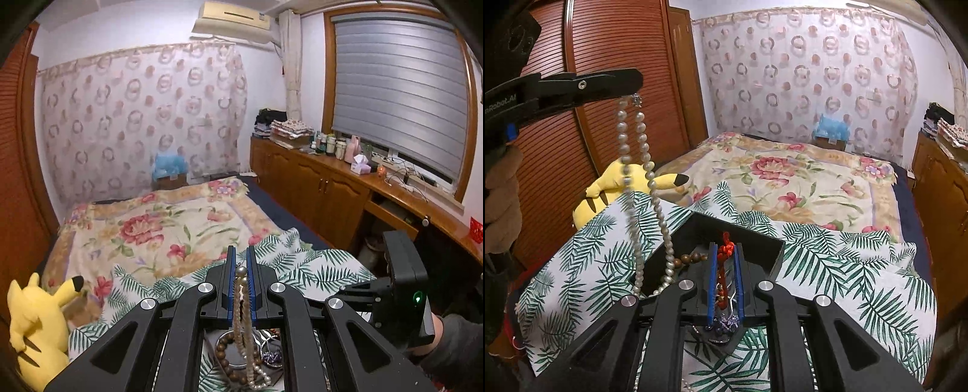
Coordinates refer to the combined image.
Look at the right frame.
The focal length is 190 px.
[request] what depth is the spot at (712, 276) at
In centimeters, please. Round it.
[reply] 9cm
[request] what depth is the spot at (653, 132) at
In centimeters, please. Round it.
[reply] 107cm
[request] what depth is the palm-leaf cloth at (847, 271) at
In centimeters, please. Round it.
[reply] 19cm
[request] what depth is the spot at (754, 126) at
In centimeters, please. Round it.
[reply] 199cm
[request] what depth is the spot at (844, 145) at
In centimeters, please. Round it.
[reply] 141cm
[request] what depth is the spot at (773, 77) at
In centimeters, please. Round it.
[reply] 153cm
